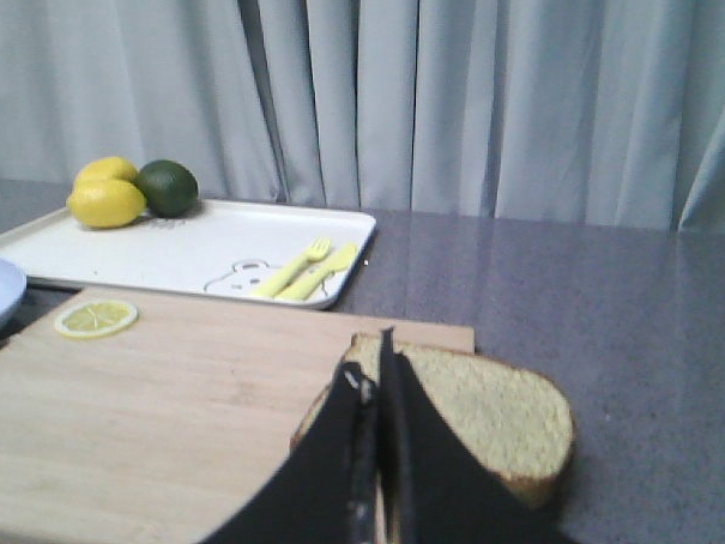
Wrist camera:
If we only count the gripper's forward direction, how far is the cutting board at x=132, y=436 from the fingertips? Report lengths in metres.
0.173 m
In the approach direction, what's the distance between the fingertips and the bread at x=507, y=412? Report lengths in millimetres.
181 mm
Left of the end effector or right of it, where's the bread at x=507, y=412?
right
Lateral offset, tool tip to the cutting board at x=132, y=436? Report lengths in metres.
left: 0.133 m
